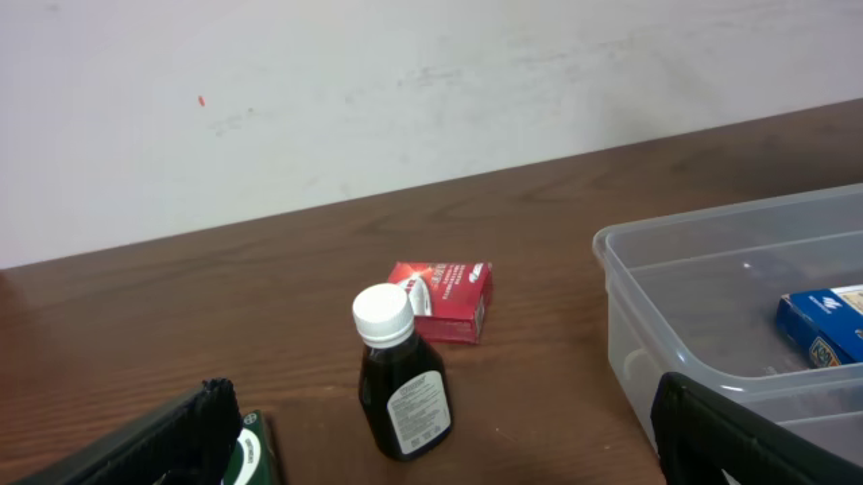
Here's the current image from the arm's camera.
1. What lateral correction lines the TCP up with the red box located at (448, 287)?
Right by 0.4 inches
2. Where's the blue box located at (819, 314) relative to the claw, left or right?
Right
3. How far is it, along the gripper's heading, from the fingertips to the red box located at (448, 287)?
9.0 inches
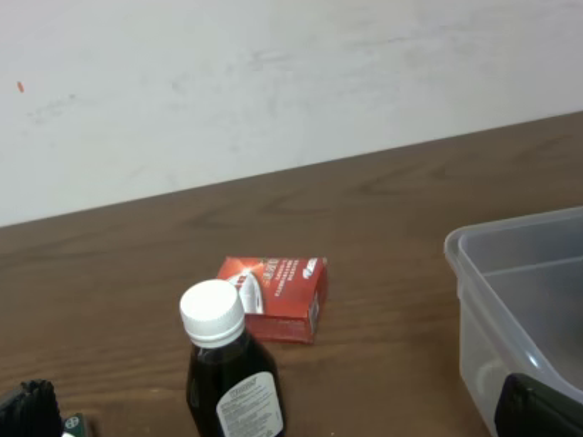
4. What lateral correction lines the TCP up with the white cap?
Left by 1.0 inches
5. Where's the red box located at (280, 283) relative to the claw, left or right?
Right
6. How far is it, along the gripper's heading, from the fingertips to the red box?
9.0 inches
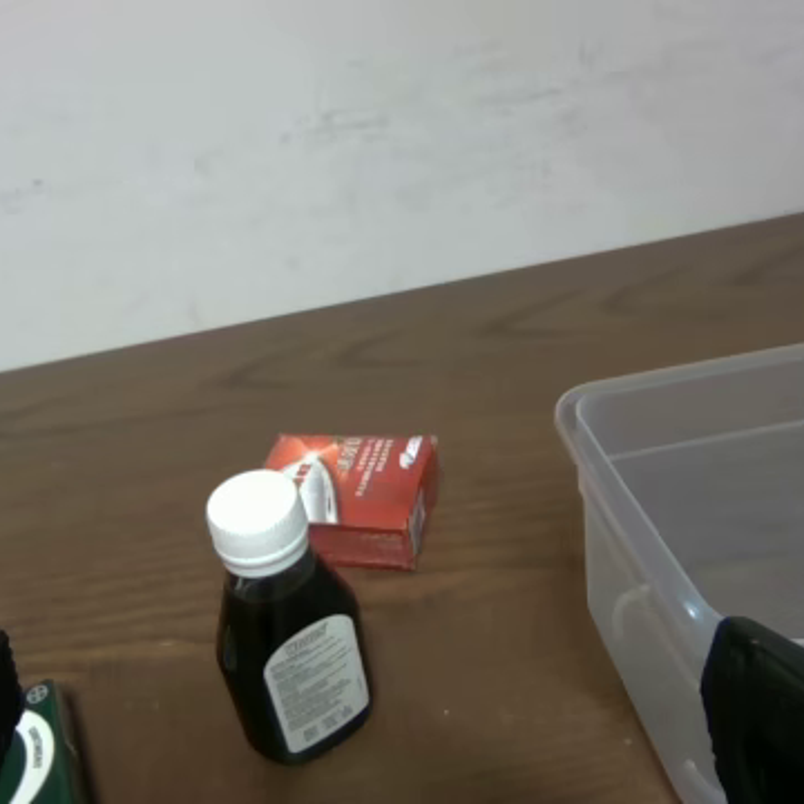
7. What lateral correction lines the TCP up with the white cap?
Left by 1.0 inches
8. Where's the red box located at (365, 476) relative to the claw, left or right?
Right
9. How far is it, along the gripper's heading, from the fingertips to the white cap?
4.5 inches
